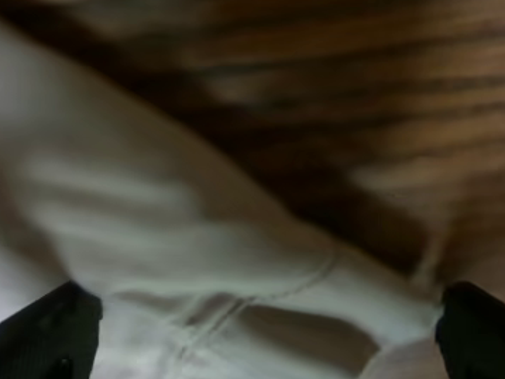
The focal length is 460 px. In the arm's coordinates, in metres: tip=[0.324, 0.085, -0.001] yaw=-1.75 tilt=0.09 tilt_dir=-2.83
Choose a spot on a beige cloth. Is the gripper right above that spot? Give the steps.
Beige cloth: at (13, 181)
Where the gripper would land: (266, 304)
Offset right in the picture ~ -0.044 m
Offset up in the picture ~ 0.031 m
Picture right, in the arm's axes = (cos(yaw), sin(yaw)) = (cos(-1.75), sin(-1.75)) = (-0.178, -0.984)
Picture up, in the arm's axes = (-sin(yaw), cos(yaw)) = (0.984, -0.178)
Move = offset right * picture right + offset up * picture up = -0.044 * (-0.178, -0.984) + 0.031 * (0.984, -0.178) = (0.038, 0.038) m
Goal = tip + move = (0.324, 0.085) + (0.038, 0.038) = (0.362, 0.123) m
Length of the move = sqrt(0.038**2 + 0.038**2) = 0.054 m
Lined up (within 0.02 m)? 0.054 >= 0.02, so no
